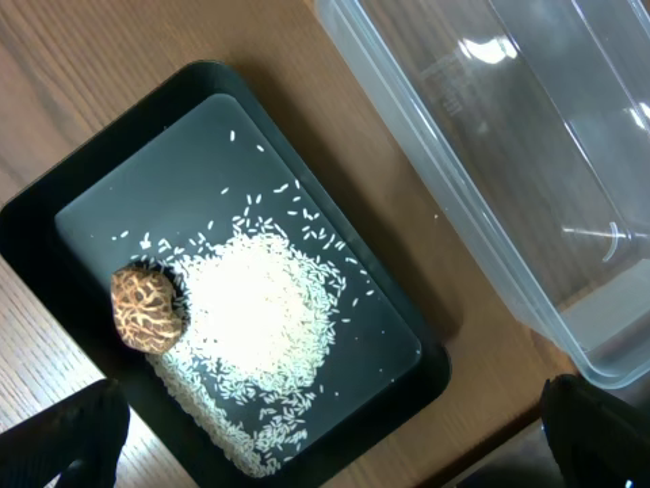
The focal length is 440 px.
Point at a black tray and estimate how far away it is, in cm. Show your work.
Location: (64, 221)
Edges: (97, 135), (348, 463)
Size in pixels = √((348 - 97)² + (463 - 135)²) = 413 px
True size ≈ 28.5 cm
Distance = focal length × true size / size in pixels = 440 × 28.5 / 413 = 30.4 cm
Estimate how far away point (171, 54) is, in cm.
31.0
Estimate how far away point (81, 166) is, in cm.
29.6
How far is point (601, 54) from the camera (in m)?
0.269
